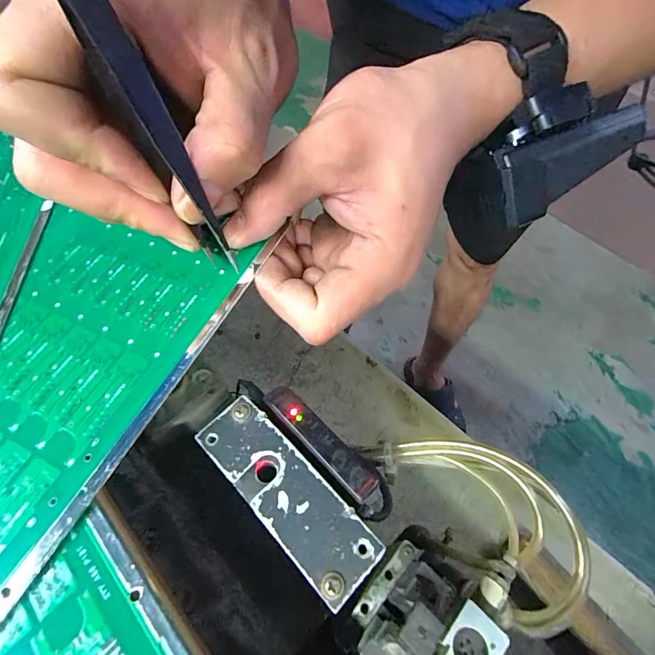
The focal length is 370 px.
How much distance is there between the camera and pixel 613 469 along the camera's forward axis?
0.948 m

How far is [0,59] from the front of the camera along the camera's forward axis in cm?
9.3

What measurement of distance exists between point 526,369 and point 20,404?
121.8cm

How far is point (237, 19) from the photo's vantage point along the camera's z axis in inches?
4.90

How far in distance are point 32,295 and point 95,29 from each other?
107 millimetres

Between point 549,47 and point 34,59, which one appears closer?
point 34,59

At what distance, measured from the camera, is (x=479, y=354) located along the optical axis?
3.829 feet

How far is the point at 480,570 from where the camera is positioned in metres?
0.162

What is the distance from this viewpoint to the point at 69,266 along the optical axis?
0.163 metres

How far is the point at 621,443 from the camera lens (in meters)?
0.977

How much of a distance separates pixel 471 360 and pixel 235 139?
1142 mm

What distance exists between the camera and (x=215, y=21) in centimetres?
12.1

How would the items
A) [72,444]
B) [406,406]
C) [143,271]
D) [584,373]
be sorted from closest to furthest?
[72,444] < [143,271] < [406,406] < [584,373]

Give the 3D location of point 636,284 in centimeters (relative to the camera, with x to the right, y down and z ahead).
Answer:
(105.5, -14.6, 126.5)

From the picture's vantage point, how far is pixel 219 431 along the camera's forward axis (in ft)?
0.489

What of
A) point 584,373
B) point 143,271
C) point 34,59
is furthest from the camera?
point 584,373

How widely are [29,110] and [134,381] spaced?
8.6 centimetres

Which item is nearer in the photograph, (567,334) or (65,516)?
(65,516)

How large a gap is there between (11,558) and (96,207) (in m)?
0.110

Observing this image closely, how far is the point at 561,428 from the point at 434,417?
34.65 inches

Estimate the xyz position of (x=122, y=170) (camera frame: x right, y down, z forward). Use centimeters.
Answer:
(-6.4, -4.9, 11.6)

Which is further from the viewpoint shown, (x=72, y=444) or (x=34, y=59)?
(x=72, y=444)

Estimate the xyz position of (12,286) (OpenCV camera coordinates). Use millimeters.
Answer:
(-132, -17, 156)
